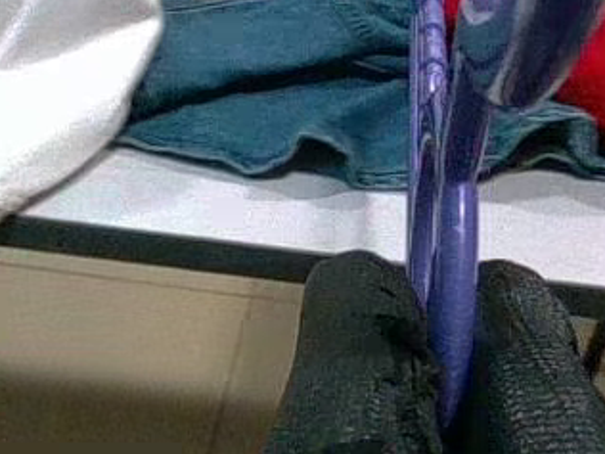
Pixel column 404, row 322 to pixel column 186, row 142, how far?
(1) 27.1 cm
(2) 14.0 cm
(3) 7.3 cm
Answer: (1)
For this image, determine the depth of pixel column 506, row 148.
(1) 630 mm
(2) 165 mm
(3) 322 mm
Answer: (3)
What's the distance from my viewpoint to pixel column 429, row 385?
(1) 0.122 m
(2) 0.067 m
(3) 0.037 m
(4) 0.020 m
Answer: (2)
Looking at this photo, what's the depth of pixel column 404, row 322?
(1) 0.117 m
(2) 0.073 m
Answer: (2)
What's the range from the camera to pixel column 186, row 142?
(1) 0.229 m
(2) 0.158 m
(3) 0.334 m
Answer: (3)
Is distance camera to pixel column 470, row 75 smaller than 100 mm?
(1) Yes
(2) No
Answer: (1)
